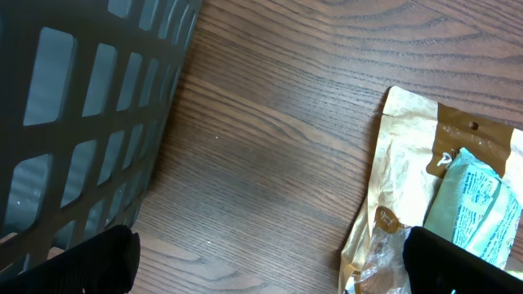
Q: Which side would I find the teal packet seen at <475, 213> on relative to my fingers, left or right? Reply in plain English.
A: From the hand's current position, the teal packet seen at <475, 213> is to the right.
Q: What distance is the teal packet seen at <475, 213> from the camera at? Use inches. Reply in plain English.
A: The camera is separated from the teal packet seen at <475, 213> by 7.6 inches.
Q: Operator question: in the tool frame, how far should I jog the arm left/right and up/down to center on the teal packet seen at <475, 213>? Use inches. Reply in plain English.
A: The in-plane displacement from the gripper axis to the teal packet seen at <475, 213> amounts to 6.2 inches to the right and 2.2 inches down.
